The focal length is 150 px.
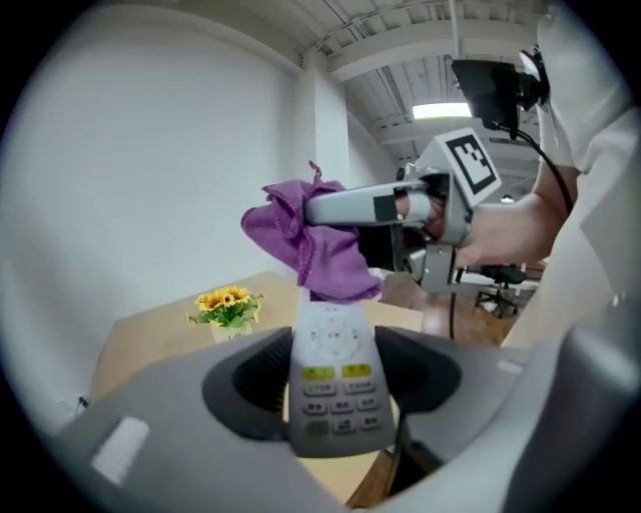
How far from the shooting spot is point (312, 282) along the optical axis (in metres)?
0.116

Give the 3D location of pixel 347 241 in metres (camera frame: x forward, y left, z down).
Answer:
(0.125, -0.020, -0.010)

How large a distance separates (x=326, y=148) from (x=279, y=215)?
1.222 m

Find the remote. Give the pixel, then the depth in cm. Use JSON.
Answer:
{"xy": [333, 373], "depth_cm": 8.0}

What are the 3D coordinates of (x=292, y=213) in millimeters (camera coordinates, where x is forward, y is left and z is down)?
(124, 25, -34)

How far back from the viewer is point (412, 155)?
10.670 feet

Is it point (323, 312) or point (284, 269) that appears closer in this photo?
point (323, 312)

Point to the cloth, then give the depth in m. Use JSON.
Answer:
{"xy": [305, 241], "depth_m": 0.121}

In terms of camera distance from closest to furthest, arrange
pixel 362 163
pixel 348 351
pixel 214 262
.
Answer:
pixel 348 351 < pixel 214 262 < pixel 362 163

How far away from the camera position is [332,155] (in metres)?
1.115

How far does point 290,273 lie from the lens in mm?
1221

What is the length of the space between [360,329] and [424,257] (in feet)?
0.284

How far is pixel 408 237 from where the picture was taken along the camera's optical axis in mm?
151

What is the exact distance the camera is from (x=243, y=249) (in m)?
0.882

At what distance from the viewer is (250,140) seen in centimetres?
79.6

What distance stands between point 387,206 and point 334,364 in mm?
118

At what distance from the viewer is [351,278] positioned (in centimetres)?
12.1

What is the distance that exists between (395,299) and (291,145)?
2066 mm

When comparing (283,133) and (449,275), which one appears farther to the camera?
(283,133)
